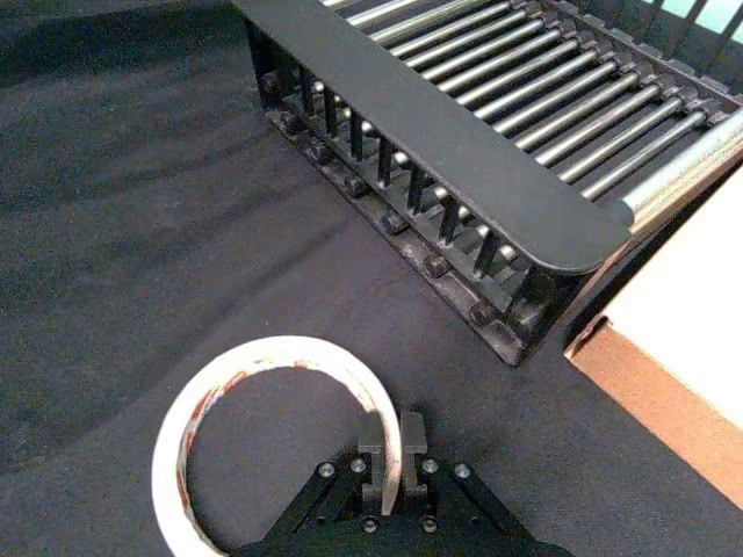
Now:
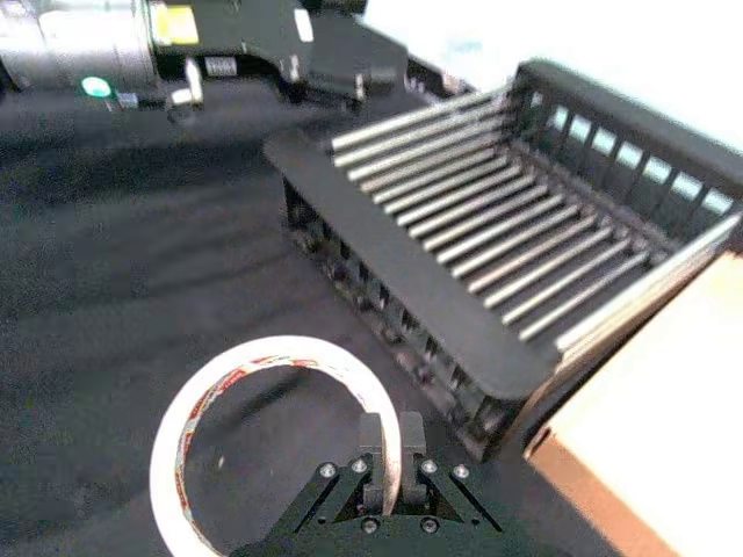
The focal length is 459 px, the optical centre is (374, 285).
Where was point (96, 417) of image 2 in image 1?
[37, 339]
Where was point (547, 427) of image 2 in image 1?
[601, 316]
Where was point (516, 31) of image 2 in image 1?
out of view
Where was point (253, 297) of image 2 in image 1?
[223, 190]
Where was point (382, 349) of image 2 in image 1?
[384, 240]
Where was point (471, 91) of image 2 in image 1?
out of view
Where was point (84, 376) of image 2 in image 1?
[18, 293]
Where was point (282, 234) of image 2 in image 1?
[254, 115]
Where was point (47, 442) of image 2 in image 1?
out of view
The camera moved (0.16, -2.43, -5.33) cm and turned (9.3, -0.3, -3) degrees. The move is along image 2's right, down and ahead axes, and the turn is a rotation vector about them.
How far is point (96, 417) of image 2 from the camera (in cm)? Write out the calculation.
In image 1: (37, 339)
Lens distortion: small
Without the rotation = (37, 339) rotated by (-9.3, 0.3, 3) degrees = (26, 398)
Disparity in x = 26 - 96 = -70 px
Pixels from centre = 26 - 374 = -348 px
Depth = (focal length * move right - pixels from centre * move ahead) / disparity = (459 * 0.16 - (-348) * (-5.33)) / (-70) = (73.44 - 1854.84) / (-70) = -1781.4 / (-70) = 25.4 cm
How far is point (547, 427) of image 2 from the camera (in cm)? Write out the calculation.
In image 1: (601, 316)
Lens distortion: small
Without the rotation = (601, 316) rotated by (-9.3, 0.3, 3) degrees = (606, 405)
Disparity in x = 606 - 547 = 59 px
Pixels from centre = 606 - 374 = 232 px
Depth = (focal length * move right - pixels from centre * move ahead) / disparity = (459 * 0.16 - 232 * (-5.33)) / 59 = (73.44 - (-1236.56)) / 59 = 1310 / 59 = 22.2 cm
